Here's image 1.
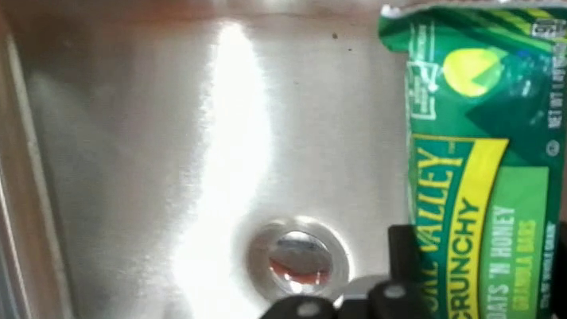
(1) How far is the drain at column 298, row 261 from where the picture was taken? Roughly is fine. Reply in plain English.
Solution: 0.36 m from the camera.
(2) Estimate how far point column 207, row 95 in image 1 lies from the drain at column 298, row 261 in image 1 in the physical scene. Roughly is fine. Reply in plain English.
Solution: Roughly 0.11 m.
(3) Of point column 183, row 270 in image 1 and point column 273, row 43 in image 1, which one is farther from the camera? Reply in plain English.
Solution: point column 183, row 270 in image 1
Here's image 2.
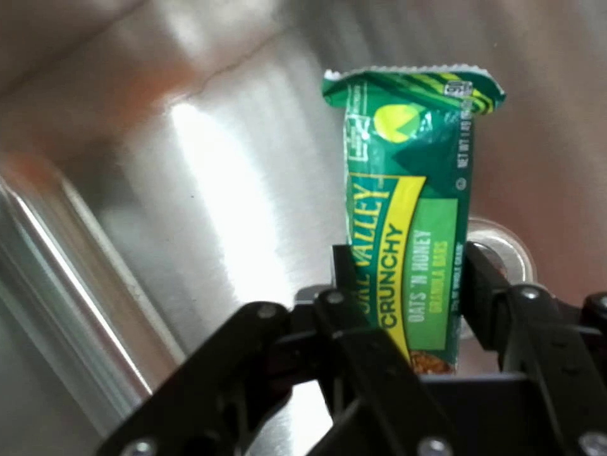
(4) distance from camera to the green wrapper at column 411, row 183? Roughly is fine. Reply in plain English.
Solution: Depth: 0.14 m.
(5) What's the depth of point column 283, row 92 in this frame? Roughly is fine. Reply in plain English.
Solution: It's roughly 0.22 m from the lens.
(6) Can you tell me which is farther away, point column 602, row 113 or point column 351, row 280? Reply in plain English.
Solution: The farther one is point column 602, row 113.
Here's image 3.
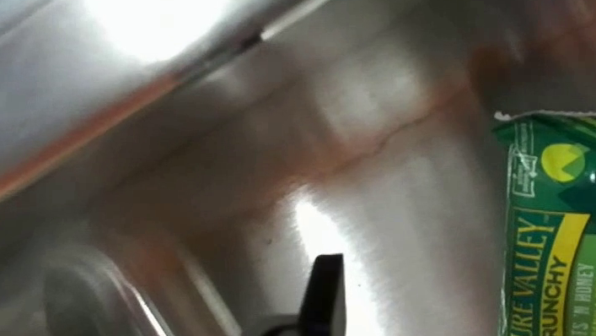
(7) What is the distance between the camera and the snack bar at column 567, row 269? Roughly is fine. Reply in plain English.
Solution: It's roughly 0.19 m from the lens.
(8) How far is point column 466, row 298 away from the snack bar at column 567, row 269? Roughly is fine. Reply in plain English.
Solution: Somewhere around 0.04 m.
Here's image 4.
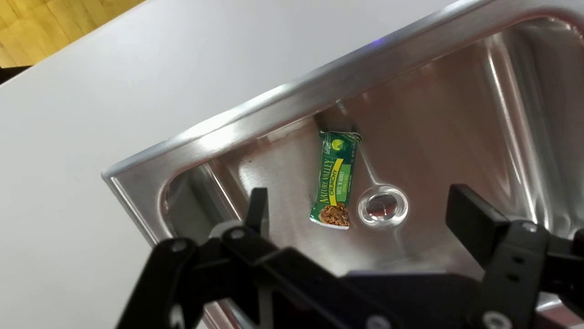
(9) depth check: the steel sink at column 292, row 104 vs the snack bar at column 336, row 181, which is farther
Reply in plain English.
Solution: Probably the snack bar.
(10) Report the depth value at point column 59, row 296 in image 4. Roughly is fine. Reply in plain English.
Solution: The camera is 0.41 m from point column 59, row 296 in image 4.
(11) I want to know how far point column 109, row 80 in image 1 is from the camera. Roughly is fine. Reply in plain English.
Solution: The depth is 0.37 m.
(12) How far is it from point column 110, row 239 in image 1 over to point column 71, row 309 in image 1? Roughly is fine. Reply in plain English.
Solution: I'd say 0.07 m.
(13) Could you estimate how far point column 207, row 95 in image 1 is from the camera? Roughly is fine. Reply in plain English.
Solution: 0.35 m, roughly.
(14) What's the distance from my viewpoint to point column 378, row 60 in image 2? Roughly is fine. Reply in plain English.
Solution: Looks like 0.21 m.
